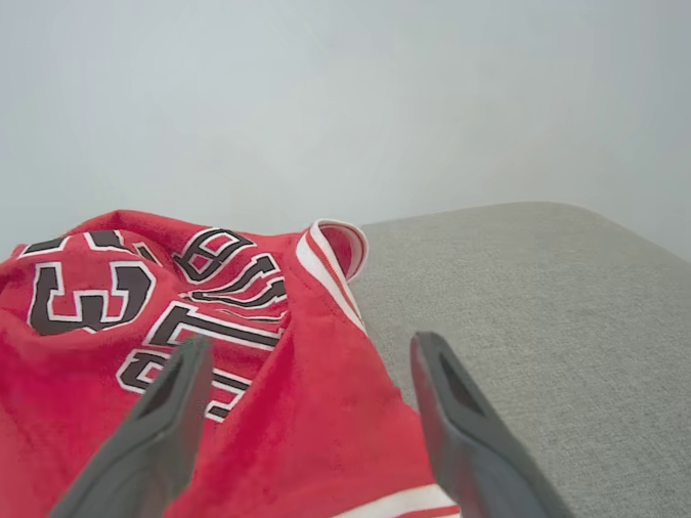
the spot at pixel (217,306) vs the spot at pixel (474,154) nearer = The spot at pixel (217,306).
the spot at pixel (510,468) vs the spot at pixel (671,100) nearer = The spot at pixel (510,468).
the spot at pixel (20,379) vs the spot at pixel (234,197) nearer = The spot at pixel (20,379).
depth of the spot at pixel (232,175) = 62 cm.
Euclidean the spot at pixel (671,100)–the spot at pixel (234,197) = 56 cm.
